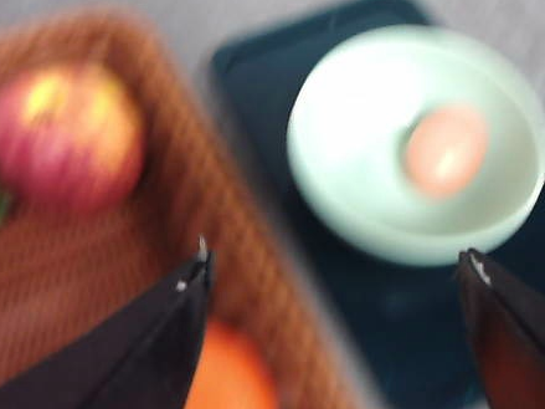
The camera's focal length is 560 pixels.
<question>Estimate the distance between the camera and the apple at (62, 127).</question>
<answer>26.1 centimetres</answer>
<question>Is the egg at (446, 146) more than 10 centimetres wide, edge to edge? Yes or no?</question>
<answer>no</answer>
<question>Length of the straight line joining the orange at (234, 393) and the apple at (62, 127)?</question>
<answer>14.1 centimetres</answer>
